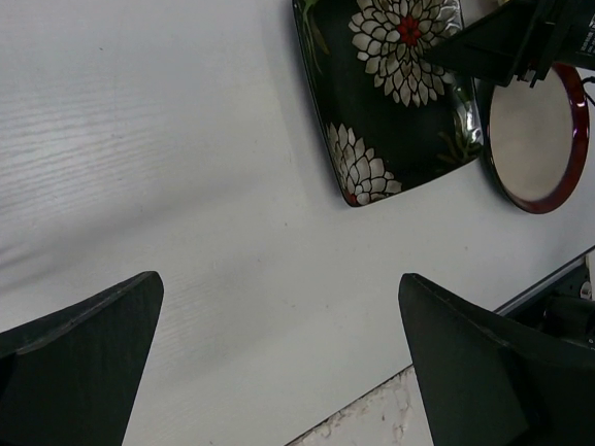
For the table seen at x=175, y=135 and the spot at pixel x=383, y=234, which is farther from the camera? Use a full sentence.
Seen from the camera, of the table seen at x=175, y=135 and the spot at pixel x=383, y=234 the further one is the spot at pixel x=383, y=234.
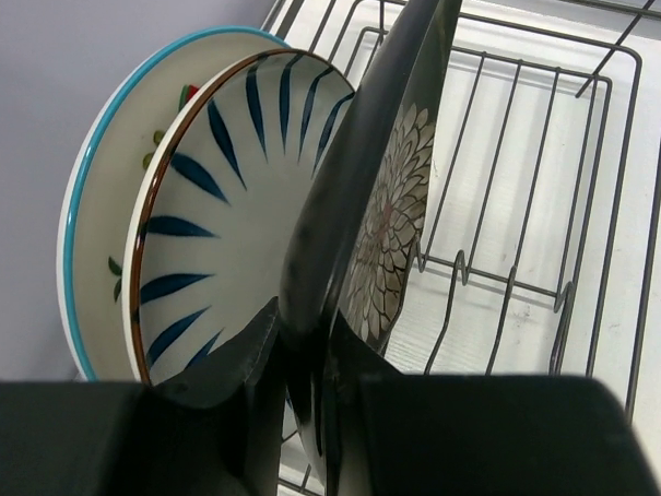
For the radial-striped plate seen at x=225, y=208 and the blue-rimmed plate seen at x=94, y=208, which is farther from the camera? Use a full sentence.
Seen from the camera, of the radial-striped plate seen at x=225, y=208 and the blue-rimmed plate seen at x=94, y=208 the further one is the radial-striped plate.
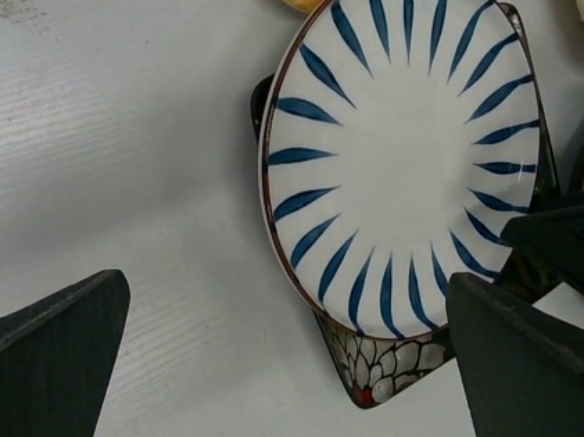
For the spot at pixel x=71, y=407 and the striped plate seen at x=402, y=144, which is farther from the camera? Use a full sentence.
Seen from the camera, of the spot at pixel x=71, y=407 and the striped plate seen at x=402, y=144 the further one is the striped plate seen at x=402, y=144.
